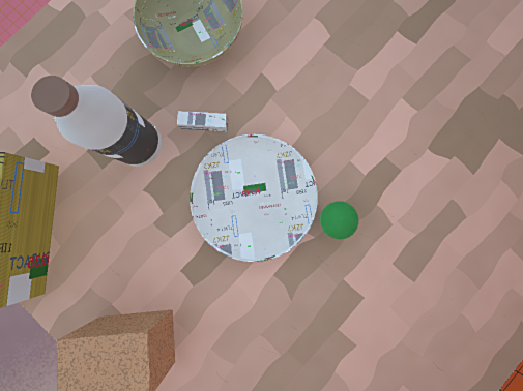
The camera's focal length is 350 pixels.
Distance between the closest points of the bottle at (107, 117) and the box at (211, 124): 3 centimetres
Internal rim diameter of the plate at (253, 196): 16 centimetres
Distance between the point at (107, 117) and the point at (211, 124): 14 centimetres
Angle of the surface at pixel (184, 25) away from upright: 90°
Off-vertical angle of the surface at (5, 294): 0°
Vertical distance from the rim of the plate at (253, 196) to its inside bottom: 1 centimetre
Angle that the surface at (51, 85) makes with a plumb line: 90°
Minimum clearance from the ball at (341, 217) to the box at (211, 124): 16 centimetres
